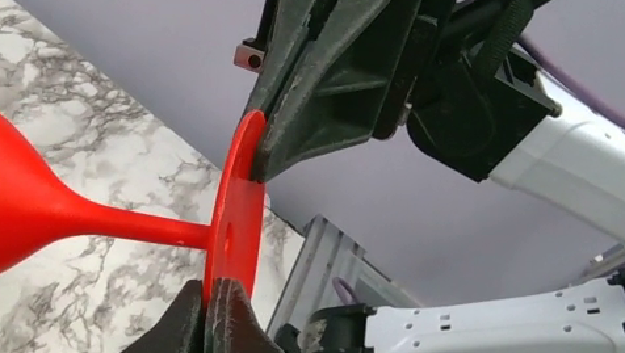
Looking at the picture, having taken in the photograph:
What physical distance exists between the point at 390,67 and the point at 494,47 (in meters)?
0.10

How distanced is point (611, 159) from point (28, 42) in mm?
626

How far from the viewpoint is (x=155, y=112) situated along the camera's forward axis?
78.3 centimetres

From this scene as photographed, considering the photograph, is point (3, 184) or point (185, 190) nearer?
point (3, 184)

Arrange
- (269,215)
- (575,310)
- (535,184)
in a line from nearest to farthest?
1. (535,184)
2. (575,310)
3. (269,215)

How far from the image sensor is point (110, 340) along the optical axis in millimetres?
494

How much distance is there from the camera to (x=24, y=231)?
0.15 meters

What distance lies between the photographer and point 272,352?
0.304ft

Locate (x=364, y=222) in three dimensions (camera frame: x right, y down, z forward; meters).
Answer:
(0.070, 0.066, 0.813)

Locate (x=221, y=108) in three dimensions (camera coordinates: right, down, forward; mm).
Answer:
(-124, -91, 763)

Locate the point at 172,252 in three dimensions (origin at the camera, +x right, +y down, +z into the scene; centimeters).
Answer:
(-15.5, 8.4, 61.0)

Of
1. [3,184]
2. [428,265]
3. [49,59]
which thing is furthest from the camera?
[428,265]

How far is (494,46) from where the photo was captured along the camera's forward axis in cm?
30.2

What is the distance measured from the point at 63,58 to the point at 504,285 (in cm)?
66.1

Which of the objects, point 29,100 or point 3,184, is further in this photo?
point 29,100

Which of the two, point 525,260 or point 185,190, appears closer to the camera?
point 185,190

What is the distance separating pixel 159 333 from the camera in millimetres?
100

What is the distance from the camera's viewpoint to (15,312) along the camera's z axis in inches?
17.76

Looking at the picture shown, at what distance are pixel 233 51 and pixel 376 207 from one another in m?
0.28

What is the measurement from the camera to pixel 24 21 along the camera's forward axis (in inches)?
26.99

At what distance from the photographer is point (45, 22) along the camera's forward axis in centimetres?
75.2

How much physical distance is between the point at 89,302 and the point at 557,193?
1.301 ft

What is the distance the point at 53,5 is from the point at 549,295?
67.7cm
